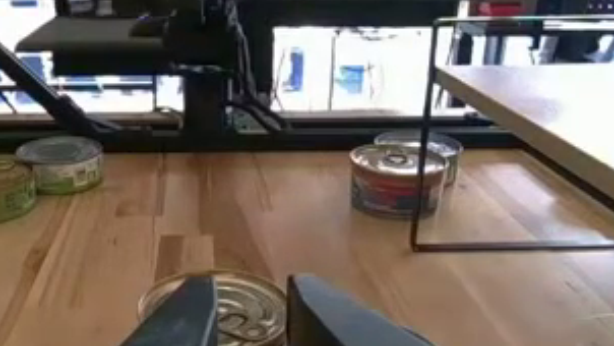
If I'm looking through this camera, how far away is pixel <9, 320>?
0.409 m
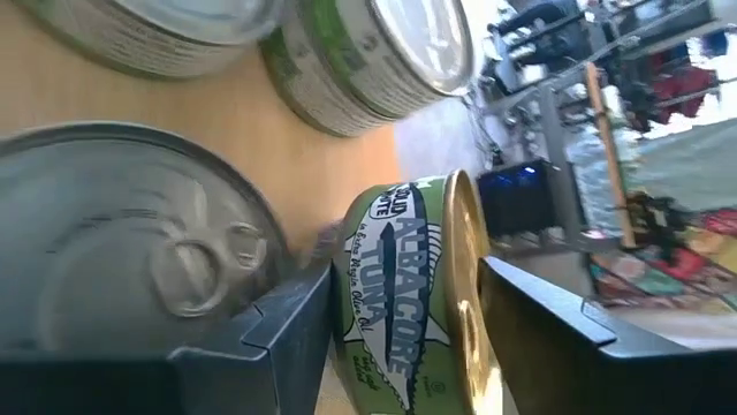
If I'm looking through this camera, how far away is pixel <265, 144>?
0.163 m
